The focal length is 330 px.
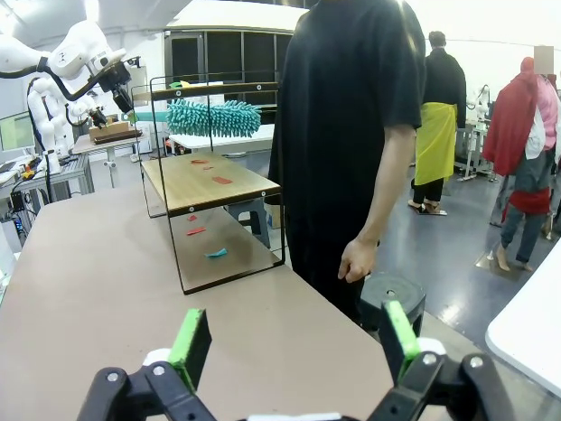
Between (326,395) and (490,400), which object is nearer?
(490,400)

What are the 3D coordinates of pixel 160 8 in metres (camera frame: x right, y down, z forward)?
(-1.895, -3.210, 4.203)

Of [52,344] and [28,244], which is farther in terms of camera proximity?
[28,244]

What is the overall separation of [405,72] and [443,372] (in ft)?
1.938

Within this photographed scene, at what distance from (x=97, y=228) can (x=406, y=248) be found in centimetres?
216.3

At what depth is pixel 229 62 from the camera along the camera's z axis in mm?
6017

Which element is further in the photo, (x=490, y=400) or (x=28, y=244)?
(x=28, y=244)

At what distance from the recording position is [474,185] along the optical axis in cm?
379.2

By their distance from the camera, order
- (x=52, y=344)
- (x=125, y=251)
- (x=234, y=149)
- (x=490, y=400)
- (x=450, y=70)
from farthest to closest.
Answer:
1. (x=450, y=70)
2. (x=234, y=149)
3. (x=125, y=251)
4. (x=52, y=344)
5. (x=490, y=400)

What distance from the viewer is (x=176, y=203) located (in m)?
0.514

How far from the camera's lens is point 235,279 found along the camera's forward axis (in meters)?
0.595

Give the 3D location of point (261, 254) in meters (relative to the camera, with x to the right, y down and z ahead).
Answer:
(-0.040, 0.093, 0.684)

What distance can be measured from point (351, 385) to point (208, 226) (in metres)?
0.562

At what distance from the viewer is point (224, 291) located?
1.843 feet

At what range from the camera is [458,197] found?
3376 millimetres

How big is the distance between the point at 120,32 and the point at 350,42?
243.11 inches

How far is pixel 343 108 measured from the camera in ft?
2.137

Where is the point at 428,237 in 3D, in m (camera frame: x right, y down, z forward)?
(1.237, 0.217, 2.515)

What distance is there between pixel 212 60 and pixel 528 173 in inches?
228.08

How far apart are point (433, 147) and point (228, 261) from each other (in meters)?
2.487

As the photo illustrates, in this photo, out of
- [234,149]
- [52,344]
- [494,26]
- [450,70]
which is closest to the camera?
[52,344]

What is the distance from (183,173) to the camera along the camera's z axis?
0.680m

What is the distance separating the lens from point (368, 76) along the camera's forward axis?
60.6cm
